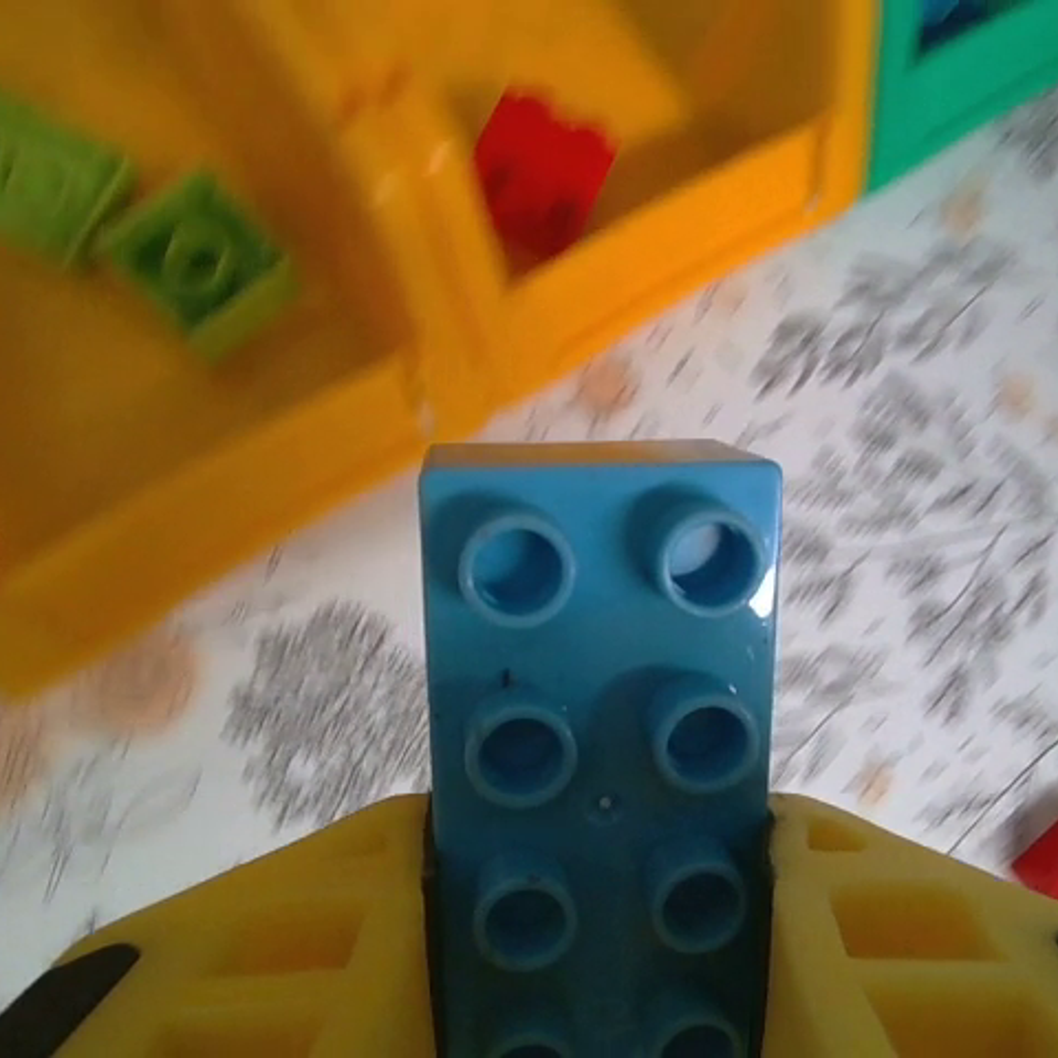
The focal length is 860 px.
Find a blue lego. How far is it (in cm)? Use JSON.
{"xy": [602, 574], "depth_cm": 7.6}
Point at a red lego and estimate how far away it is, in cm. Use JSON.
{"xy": [543, 166], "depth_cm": 21.1}
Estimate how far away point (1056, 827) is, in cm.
25.2
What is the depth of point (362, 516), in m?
0.224
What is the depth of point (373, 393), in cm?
18.5
